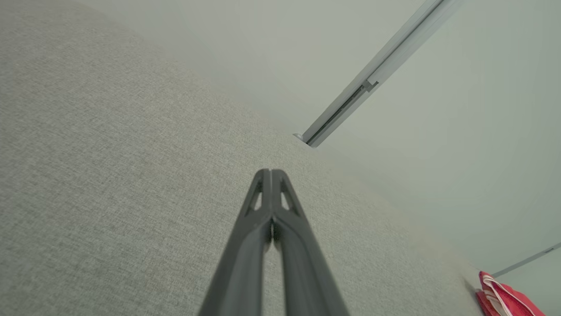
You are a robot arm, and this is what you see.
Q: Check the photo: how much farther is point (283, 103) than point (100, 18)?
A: Around 41.3 cm.
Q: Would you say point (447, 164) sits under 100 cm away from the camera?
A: Yes.
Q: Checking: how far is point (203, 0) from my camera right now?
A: Around 62.9 cm.
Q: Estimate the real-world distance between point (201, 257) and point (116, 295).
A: Around 5.9 cm.
